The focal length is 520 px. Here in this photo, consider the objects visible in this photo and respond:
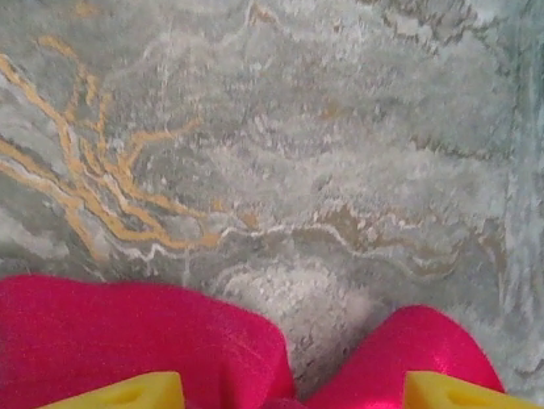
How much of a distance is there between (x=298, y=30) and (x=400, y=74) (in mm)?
50

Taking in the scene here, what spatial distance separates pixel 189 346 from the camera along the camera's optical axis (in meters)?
0.126

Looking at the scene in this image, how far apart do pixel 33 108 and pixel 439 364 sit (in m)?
0.144

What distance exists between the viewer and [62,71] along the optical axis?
12.5cm

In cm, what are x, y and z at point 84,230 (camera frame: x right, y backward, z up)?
(-4.7, -13.0, -0.7)

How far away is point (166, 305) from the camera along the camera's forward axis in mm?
129

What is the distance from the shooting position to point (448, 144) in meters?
0.217

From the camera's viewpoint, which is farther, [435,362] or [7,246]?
[435,362]

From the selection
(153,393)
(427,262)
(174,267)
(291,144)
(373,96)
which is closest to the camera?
(153,393)

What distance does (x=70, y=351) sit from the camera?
0.379 feet

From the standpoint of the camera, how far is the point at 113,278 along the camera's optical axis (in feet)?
0.443

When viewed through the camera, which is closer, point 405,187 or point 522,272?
point 405,187

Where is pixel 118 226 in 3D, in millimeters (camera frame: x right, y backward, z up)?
(-40, -135, -6)

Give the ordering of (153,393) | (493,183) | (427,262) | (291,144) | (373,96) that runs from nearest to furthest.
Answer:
(153,393) < (291,144) < (373,96) < (427,262) < (493,183)

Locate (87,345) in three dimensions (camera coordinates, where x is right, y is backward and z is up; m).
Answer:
(-0.042, -0.117, -0.032)

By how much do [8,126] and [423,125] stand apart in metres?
0.150

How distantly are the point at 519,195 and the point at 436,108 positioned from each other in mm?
79

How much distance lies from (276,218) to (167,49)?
6.1 centimetres

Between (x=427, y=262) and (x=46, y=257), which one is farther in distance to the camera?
(x=427, y=262)

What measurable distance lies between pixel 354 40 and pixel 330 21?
12 mm

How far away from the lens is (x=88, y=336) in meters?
0.118

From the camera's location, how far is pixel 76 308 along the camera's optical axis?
4.75 inches

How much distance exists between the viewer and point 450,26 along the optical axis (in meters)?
0.213
